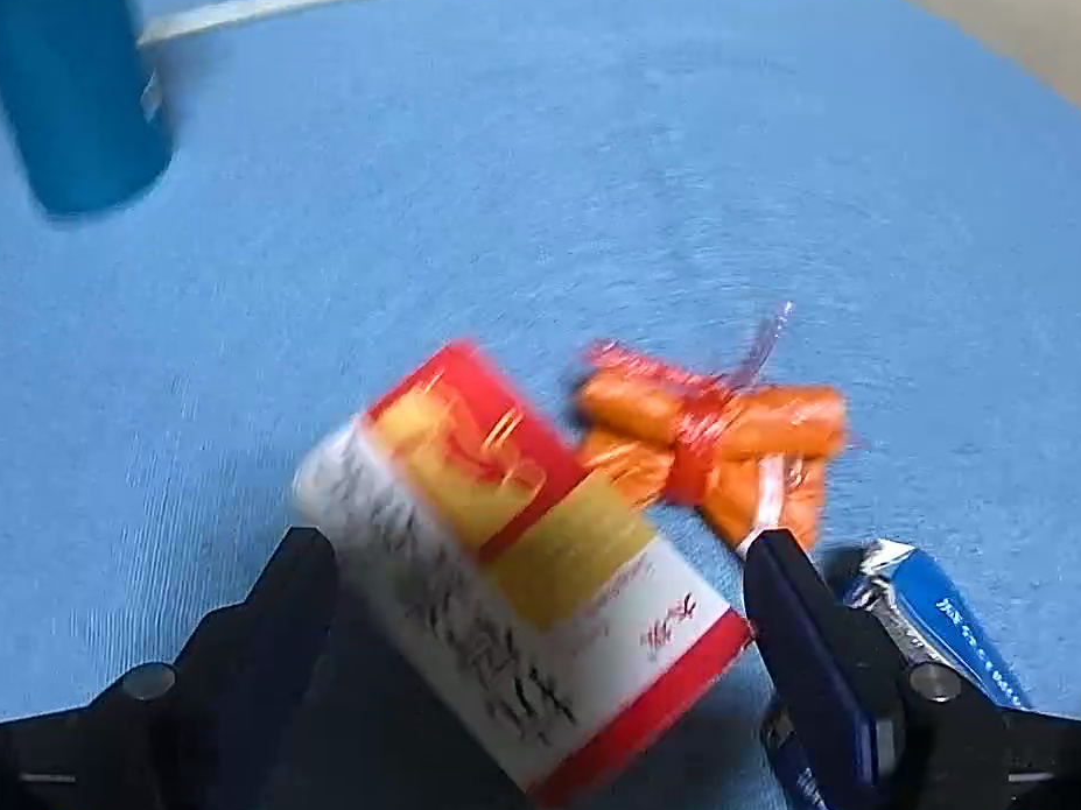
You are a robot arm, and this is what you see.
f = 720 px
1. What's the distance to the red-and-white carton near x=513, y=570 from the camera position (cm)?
12.6 centimeters.
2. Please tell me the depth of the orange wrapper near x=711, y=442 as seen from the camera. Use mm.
169 millimeters.
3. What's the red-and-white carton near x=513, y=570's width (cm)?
5.0 centimeters.
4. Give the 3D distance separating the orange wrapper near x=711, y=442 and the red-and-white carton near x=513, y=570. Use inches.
2.6 inches.
